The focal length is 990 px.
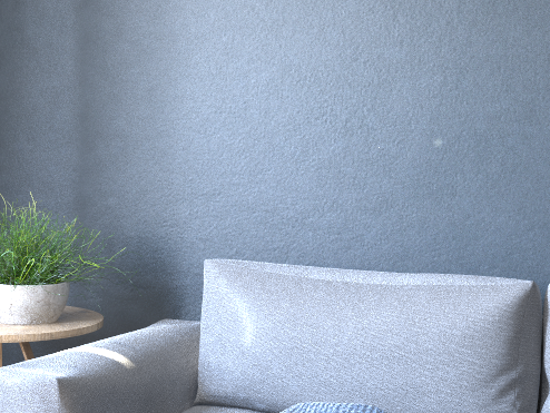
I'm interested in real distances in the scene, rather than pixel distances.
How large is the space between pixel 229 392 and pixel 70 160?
0.97 meters

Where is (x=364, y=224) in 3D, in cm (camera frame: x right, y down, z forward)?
(25, 5, 277)

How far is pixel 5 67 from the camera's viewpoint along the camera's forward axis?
3.11m

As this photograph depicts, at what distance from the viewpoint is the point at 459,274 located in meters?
2.69

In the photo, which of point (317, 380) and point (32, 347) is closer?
point (317, 380)

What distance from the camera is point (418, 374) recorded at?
7.64ft

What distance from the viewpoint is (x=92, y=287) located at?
3034 millimetres

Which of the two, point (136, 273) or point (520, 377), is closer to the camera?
point (520, 377)

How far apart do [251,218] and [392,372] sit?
73 centimetres

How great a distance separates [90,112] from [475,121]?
1159mm

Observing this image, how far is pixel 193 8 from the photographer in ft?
9.54

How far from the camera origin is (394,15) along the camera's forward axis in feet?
8.94

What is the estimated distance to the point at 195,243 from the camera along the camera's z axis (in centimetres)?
293

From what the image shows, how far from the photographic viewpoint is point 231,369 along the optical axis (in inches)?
97.9

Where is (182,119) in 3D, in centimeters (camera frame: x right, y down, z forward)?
(-27, -26, 293)

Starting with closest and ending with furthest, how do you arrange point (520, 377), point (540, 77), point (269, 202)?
1. point (520, 377)
2. point (540, 77)
3. point (269, 202)

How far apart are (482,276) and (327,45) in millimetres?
803

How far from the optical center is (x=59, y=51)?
3045 mm

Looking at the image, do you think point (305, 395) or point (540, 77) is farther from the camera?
point (540, 77)

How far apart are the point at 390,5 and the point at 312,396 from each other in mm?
1093

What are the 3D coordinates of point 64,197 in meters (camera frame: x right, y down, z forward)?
(-0.65, -0.03, 3.06)

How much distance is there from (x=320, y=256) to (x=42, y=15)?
114cm

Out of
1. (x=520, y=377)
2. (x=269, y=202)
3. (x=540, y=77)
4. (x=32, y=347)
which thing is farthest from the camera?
(x=32, y=347)
